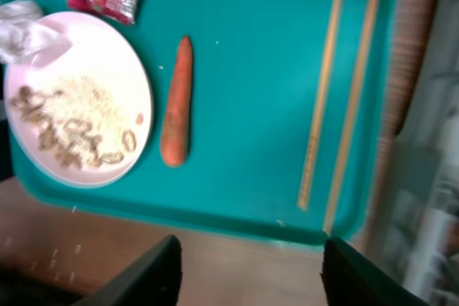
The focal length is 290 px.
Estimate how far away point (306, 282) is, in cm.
31.0
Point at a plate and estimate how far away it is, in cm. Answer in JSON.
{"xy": [101, 59], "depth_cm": 30.4}
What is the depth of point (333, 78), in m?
0.269
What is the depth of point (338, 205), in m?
0.287
